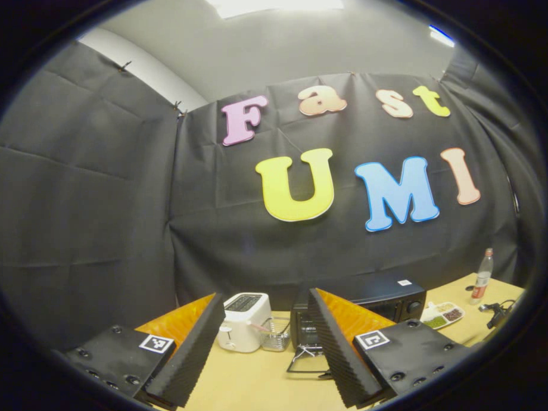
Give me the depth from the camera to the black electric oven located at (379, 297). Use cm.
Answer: 35.8 centimetres
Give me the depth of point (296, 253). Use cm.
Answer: 74.9 centimetres
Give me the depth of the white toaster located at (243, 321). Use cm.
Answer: 41.4 centimetres
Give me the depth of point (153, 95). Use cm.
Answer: 99.0 centimetres
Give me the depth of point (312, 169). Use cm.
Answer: 81.1 centimetres
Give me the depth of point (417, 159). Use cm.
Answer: 67.0 centimetres
